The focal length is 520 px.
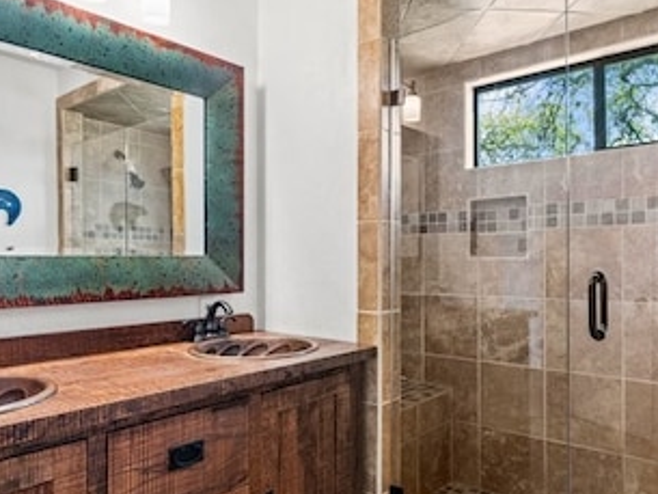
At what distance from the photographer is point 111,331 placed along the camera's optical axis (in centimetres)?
175

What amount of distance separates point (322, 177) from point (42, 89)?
98 cm

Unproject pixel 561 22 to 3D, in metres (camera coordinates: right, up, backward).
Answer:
(0.97, 0.94, -2.14)

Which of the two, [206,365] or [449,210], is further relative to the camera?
[449,210]

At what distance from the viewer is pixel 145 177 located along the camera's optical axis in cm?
189

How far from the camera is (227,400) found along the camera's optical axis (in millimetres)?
1361

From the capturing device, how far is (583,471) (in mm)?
2319

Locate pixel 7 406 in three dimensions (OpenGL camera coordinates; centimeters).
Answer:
(-64, -32, -105)

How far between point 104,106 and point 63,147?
21 cm

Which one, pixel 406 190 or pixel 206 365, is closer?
pixel 206 365

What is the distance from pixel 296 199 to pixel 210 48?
70 centimetres

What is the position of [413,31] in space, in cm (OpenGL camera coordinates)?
(34, 86, -206)

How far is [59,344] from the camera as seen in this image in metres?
1.62

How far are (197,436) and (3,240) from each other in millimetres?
836

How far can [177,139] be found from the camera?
1976 millimetres

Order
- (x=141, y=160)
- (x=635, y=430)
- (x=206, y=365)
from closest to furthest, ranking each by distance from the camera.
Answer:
(x=206, y=365), (x=141, y=160), (x=635, y=430)

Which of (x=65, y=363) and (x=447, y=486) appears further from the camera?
(x=447, y=486)

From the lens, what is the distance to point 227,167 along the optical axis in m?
2.12

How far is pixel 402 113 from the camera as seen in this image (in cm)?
199

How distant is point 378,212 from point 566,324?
111cm

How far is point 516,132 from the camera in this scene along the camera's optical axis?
2.35 meters

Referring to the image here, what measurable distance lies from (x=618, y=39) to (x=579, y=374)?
1486mm

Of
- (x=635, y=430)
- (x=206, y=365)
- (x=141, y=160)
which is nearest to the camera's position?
(x=206, y=365)
